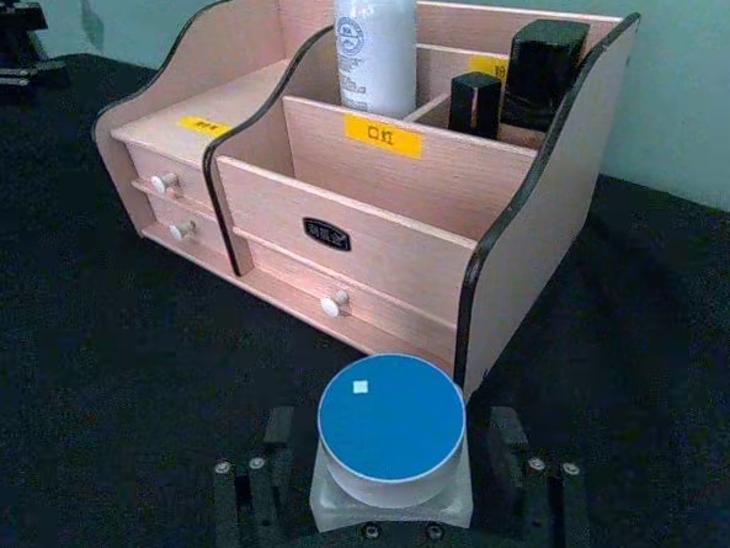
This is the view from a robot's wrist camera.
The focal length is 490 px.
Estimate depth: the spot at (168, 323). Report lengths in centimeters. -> 29.9 cm
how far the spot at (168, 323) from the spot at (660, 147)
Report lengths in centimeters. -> 37.6 cm
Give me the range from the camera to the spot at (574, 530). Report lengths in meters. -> 0.115 m
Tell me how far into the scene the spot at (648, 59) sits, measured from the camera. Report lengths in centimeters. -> 33.8 cm
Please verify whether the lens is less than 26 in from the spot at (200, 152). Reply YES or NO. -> YES
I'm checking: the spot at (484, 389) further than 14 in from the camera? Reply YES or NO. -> NO
